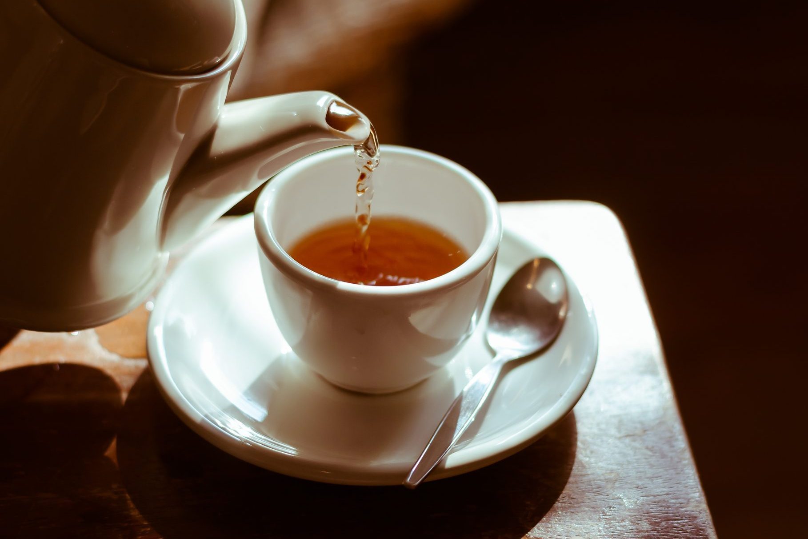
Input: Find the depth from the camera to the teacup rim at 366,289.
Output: 30.8 centimetres
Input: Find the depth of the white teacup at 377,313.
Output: 30.9 centimetres
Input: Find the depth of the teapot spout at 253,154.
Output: 31.8 centimetres
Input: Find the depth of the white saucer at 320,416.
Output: 33.2 centimetres
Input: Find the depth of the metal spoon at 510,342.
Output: 36.4 centimetres
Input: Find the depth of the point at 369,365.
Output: 32.5 centimetres
